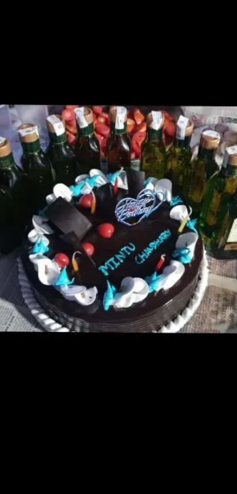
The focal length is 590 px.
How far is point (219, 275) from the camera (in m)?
0.850
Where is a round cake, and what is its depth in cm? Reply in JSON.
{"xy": [113, 254], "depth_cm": 76.3}
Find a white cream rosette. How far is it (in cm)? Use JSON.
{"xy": [130, 292], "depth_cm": 70.5}
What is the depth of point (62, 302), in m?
0.727
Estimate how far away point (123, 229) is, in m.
0.785
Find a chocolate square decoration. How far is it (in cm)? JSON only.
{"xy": [67, 218], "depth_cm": 76.2}
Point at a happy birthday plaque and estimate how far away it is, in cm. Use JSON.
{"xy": [137, 207], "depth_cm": 77.4}
